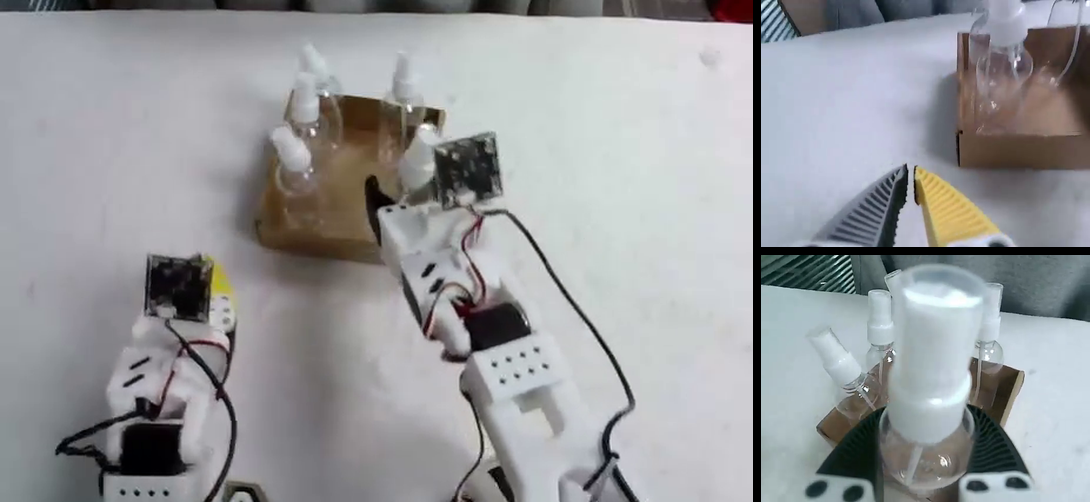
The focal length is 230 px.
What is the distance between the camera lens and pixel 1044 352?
0.33 metres

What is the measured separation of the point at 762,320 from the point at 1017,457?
0.47 metres

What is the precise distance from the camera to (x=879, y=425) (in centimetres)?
10.8

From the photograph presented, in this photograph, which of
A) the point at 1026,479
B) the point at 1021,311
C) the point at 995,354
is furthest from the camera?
the point at 1021,311

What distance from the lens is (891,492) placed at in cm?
21.8

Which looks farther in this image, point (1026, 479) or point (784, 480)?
point (784, 480)

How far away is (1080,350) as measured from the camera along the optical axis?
32.9cm

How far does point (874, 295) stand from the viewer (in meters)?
0.18

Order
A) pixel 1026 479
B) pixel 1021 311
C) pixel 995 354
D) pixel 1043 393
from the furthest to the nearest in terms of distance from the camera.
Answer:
pixel 1021 311
pixel 1043 393
pixel 995 354
pixel 1026 479

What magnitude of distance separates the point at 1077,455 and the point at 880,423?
0.22 meters

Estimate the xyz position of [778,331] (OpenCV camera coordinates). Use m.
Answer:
(-0.248, -0.078, 0.379)

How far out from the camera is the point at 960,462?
102mm

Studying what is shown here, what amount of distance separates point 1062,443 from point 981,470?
0.20m

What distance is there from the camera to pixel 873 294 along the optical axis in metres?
0.18

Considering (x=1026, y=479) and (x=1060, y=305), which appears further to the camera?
(x=1060, y=305)

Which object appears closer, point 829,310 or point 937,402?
point 937,402

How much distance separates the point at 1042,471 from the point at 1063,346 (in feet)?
0.63

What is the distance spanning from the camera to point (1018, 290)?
1.166ft

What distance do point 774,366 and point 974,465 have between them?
34.0cm

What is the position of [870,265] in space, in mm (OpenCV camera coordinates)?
(-112, -210, 430)

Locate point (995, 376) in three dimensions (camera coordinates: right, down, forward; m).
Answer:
(0.063, -0.002, 0.225)

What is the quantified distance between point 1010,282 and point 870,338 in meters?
0.25

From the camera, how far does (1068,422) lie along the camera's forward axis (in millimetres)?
260
